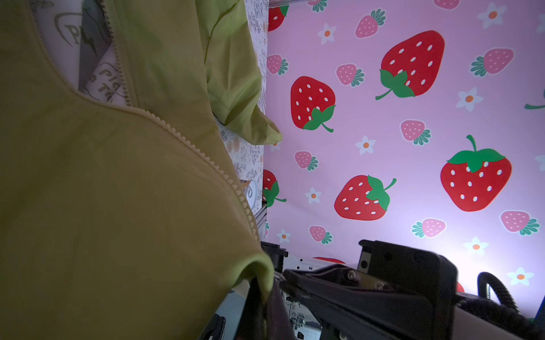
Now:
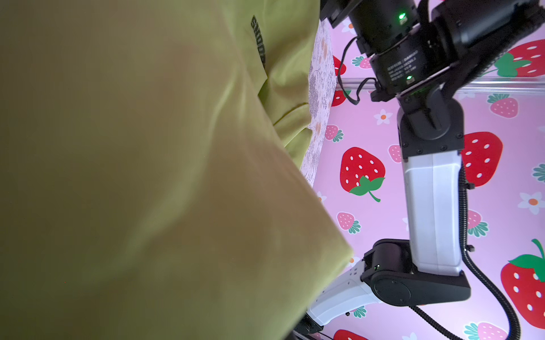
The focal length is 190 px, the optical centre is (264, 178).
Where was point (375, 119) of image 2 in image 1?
[319, 37]
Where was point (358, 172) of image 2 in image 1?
[308, 105]
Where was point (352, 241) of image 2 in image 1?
[311, 177]
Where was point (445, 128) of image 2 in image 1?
moved
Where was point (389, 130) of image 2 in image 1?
[335, 48]
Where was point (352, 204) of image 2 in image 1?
[307, 141]
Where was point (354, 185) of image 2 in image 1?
[307, 120]
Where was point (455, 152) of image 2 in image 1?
moved
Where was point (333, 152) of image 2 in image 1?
[280, 87]
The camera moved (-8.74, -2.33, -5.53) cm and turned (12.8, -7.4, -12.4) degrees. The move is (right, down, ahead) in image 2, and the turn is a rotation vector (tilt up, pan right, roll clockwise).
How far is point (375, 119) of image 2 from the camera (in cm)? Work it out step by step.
Same point in image 1: (319, 37)
Lens distortion: small, but non-square pixels can throw off triangulation
Estimated depth ~ 75.3 cm
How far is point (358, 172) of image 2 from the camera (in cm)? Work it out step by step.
Same point in image 1: (308, 105)
Lens distortion: small
With the camera's turn undone = (308, 105) rotated by (-12.8, 7.4, 12.4) degrees = (342, 162)
Disparity in x = 342 - 358 = -16 px
Pixels from centre = 342 - 264 = 78 px
Depth = (focal length * move right - pixels from centre * move ahead) / disparity = (190 * (-8.74) - 78 * (-5.53)) / (-16) = (-1660.6 - (-431.34)) / (-16) = -1229.26 / (-16) = 76.8 cm
